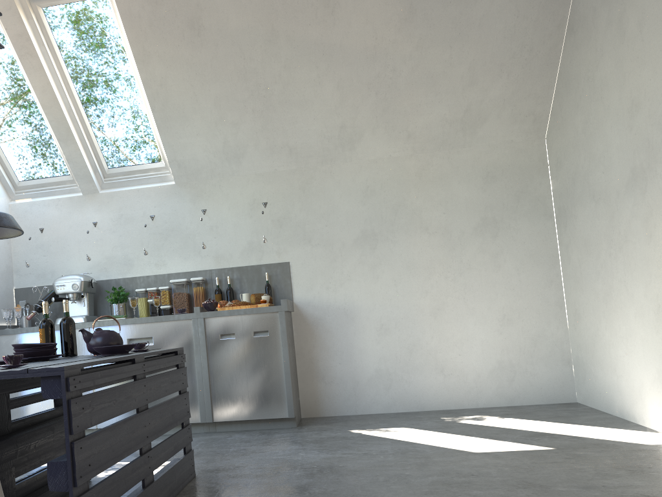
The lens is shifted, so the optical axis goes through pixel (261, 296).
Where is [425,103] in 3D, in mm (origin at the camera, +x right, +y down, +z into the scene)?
(1439, -1677, 4904)

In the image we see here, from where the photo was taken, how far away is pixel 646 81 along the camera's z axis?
340 centimetres

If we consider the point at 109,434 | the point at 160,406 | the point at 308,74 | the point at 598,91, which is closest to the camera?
the point at 109,434

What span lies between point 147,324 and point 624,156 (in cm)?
384

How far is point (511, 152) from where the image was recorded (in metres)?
5.12

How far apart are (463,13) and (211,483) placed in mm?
3944

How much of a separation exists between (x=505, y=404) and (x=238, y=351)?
2427 millimetres

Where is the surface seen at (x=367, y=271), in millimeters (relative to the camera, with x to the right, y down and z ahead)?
(995, -236, 5277)

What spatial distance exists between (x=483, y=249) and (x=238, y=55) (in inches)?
107

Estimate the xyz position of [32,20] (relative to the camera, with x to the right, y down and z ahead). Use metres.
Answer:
(-1.85, -2.27, 4.65)

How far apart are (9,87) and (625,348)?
18.0ft

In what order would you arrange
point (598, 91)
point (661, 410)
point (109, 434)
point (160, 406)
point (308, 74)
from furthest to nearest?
point (308, 74)
point (598, 91)
point (661, 410)
point (160, 406)
point (109, 434)

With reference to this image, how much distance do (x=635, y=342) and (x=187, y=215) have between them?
3848 mm

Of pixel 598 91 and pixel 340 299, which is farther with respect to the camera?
pixel 340 299

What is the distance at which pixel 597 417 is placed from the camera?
14.0 ft

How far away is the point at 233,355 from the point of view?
16.0ft

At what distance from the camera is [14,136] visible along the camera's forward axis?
5510 millimetres

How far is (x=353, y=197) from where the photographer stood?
17.5ft

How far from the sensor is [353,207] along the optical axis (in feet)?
17.5

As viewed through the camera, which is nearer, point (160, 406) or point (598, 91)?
point (160, 406)

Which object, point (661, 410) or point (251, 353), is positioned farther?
point (251, 353)

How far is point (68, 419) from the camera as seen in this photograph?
2049mm

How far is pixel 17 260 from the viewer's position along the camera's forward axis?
5.82 metres
